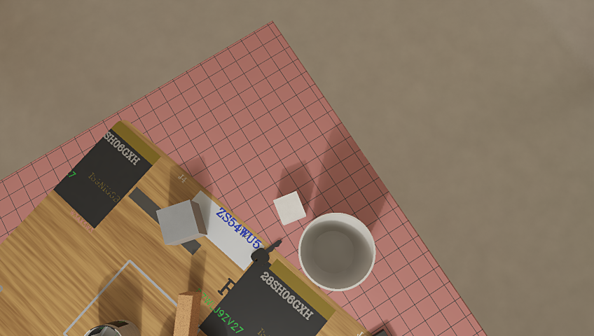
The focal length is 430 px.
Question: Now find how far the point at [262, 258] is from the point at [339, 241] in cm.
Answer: 11.1 cm

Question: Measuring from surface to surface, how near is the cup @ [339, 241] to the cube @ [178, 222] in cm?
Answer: 13.7 cm

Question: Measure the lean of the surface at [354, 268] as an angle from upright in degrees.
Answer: 16°

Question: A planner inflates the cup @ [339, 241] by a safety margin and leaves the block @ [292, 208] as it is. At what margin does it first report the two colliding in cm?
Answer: 2.1 cm

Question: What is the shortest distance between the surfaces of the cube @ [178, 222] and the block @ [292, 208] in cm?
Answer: 10.7 cm

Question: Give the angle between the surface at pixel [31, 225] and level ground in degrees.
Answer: 0°

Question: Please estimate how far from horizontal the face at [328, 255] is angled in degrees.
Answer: 0°

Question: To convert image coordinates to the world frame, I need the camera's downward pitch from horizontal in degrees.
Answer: 78°

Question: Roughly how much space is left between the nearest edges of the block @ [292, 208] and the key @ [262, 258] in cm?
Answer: 2.1 cm

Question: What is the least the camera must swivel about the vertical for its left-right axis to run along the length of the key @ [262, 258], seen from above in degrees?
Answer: 37°

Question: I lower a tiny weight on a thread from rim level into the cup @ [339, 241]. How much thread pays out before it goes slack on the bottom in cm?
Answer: 9.5 cm

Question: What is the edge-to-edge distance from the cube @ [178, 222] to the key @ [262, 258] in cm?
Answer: 7.0 cm

